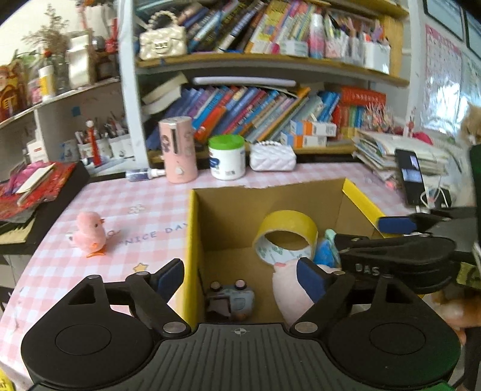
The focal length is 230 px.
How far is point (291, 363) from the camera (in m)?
0.045
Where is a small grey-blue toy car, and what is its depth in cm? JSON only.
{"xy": [231, 301], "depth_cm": 24.5}
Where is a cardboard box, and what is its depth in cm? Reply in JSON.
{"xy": [210, 210], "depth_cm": 32.1}
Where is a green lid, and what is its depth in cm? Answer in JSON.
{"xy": [226, 142], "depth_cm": 54.3}
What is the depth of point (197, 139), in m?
0.667
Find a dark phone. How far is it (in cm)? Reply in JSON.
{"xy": [410, 176], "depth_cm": 45.4}
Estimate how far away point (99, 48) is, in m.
0.482
